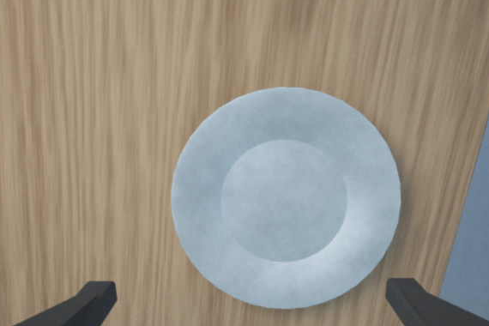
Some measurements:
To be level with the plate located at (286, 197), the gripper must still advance 24.1 centimetres.
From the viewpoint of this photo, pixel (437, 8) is 31.1 centimetres away.
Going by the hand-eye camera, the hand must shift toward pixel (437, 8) up.
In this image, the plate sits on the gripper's right.
